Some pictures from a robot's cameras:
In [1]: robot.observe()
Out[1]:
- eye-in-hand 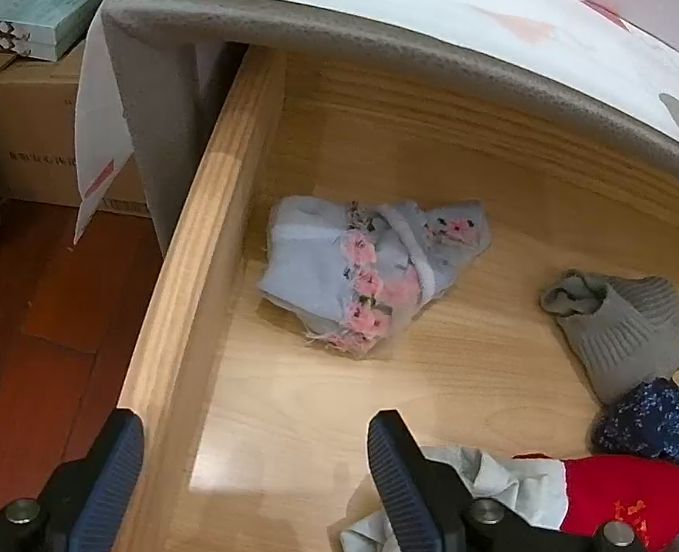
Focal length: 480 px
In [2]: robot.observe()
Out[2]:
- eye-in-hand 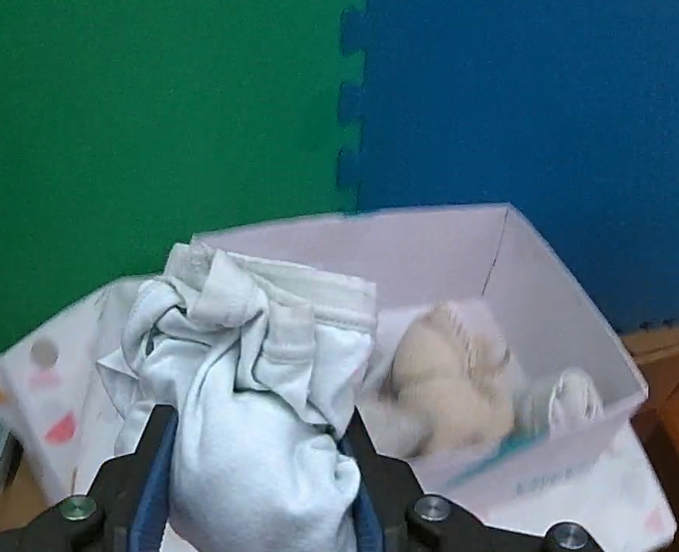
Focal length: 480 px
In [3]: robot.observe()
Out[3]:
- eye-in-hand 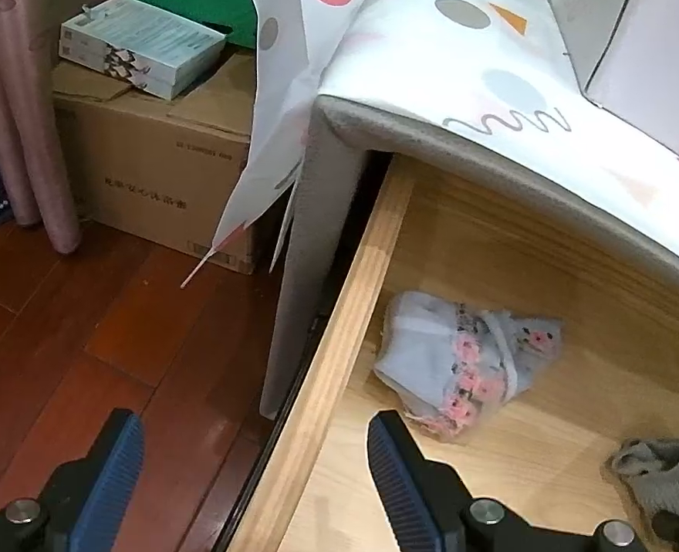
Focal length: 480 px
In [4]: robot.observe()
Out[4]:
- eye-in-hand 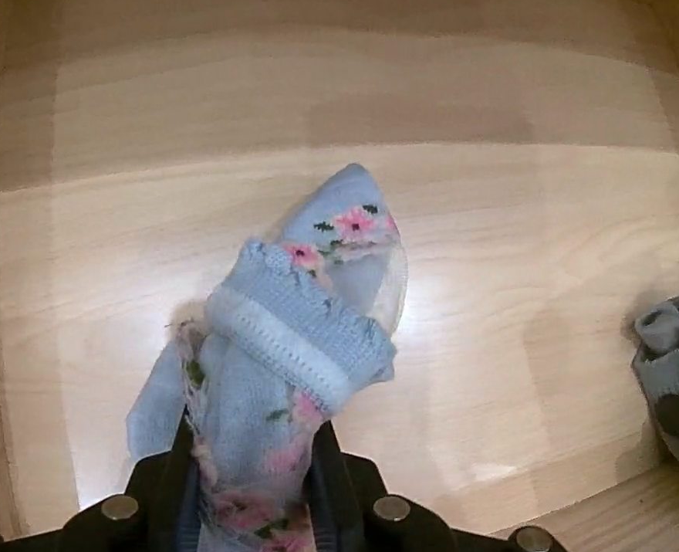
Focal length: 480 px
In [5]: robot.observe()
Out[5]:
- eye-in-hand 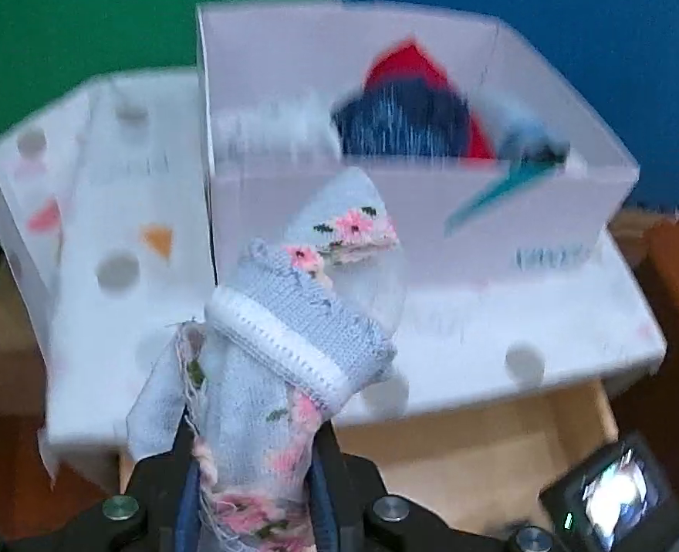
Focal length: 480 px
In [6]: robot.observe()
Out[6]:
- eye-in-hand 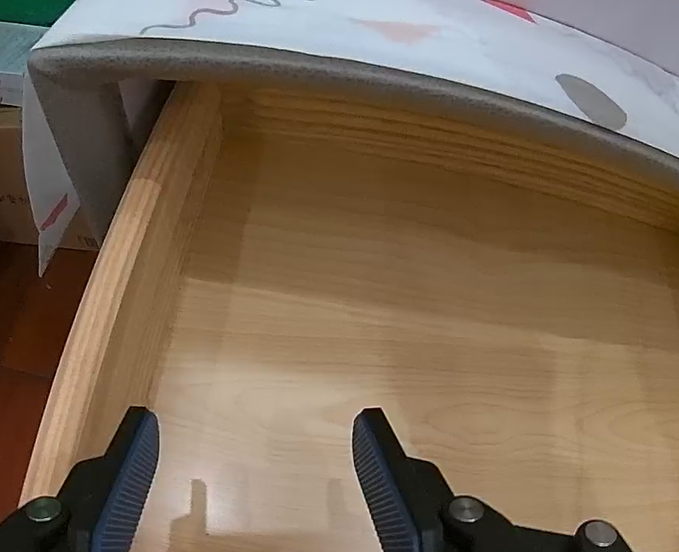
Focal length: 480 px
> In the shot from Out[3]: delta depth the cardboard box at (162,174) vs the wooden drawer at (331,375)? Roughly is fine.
339 mm
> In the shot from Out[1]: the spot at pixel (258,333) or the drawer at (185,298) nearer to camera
the drawer at (185,298)
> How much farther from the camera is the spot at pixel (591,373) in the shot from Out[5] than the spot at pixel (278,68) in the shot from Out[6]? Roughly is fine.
178 mm
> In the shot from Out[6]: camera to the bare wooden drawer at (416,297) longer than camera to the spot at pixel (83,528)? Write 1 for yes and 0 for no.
1
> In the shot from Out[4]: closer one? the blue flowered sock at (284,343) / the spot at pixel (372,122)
the blue flowered sock at (284,343)
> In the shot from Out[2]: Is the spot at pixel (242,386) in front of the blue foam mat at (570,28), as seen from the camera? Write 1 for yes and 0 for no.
1
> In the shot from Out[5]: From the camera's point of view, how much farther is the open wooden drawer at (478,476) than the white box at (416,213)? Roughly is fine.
129 mm
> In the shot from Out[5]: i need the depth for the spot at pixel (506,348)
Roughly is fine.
306 mm
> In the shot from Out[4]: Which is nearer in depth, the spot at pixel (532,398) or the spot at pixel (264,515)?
the spot at pixel (264,515)
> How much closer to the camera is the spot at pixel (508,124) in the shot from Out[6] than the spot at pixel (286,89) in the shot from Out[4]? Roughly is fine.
37 mm
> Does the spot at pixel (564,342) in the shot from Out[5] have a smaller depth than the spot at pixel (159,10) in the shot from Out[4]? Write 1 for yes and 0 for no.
0
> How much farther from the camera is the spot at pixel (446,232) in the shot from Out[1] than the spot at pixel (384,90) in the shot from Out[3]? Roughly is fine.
95 mm
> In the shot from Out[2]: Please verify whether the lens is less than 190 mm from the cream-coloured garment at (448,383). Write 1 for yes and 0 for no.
0
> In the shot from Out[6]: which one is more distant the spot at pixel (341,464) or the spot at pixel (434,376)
the spot at pixel (434,376)
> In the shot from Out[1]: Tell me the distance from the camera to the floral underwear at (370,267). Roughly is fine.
200 mm
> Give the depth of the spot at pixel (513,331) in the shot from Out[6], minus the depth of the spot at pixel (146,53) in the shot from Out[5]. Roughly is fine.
-187 mm
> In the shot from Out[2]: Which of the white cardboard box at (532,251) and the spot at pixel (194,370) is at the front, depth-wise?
the spot at pixel (194,370)
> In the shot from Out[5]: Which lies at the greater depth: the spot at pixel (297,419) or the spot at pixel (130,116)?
the spot at pixel (130,116)
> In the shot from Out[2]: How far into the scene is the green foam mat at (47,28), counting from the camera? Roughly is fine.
342 mm
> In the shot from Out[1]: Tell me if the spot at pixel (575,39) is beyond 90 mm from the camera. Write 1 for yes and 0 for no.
1
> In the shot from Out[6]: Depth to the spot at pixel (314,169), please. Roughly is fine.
288 mm
